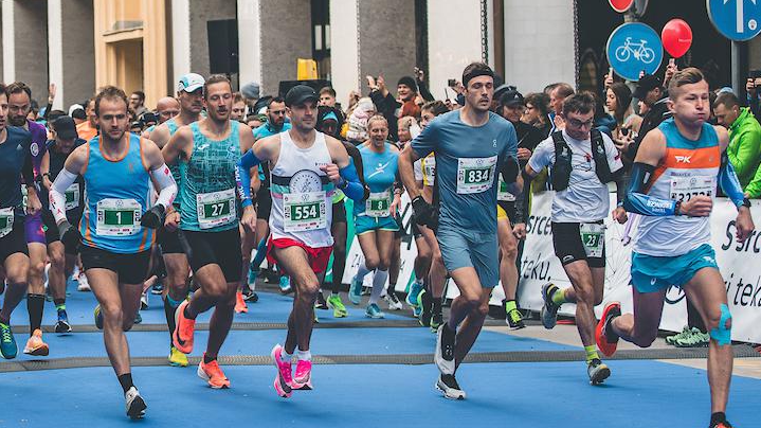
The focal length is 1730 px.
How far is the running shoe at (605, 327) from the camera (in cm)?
1156.2
